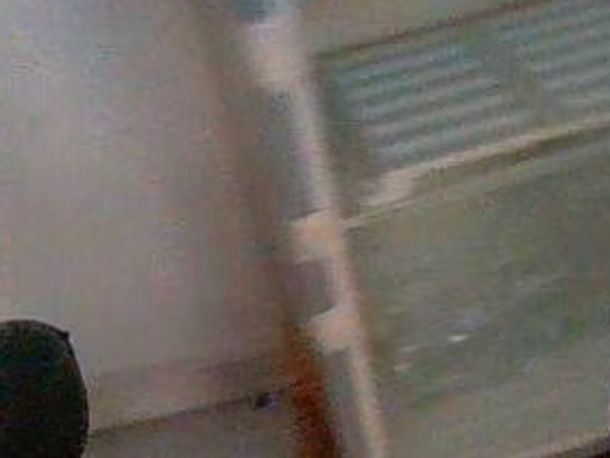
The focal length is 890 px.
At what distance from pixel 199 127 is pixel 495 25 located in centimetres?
31.5

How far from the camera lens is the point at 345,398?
26.53 inches

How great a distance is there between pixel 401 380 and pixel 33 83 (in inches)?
18.61

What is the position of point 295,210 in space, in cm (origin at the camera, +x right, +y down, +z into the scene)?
(-0.7, -1.1, 58.1)

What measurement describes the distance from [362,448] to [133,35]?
46.6 centimetres

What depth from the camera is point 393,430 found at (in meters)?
0.760

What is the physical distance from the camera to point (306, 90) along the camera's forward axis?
548 millimetres

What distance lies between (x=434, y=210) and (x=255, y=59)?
7.81 inches

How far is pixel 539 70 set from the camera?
2.547 ft

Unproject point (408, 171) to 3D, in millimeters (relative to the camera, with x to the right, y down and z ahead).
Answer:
(76, -41, 661)

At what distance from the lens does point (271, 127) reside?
0.552m

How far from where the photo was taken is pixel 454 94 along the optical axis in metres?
0.766

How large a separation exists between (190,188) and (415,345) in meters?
0.347

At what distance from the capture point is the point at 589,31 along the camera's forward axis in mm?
823

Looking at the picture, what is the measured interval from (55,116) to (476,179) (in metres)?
0.472

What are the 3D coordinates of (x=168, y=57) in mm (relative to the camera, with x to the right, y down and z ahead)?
(-137, -169, 908)

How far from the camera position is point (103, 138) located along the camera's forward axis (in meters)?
0.938

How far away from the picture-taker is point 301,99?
0.545 m
